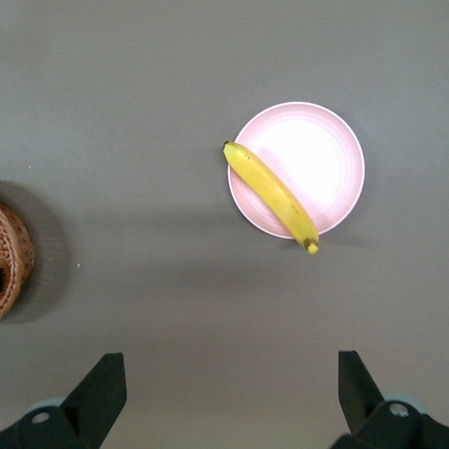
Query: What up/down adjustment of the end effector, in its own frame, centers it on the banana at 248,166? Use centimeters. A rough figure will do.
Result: up: 10 cm
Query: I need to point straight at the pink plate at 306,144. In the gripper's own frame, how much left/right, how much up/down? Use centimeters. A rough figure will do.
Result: right: 9 cm, up: 14 cm
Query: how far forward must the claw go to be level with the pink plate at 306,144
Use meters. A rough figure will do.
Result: 0.39 m
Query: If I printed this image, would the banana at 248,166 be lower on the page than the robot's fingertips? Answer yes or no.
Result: no
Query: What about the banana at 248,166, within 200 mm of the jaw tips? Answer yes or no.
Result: no
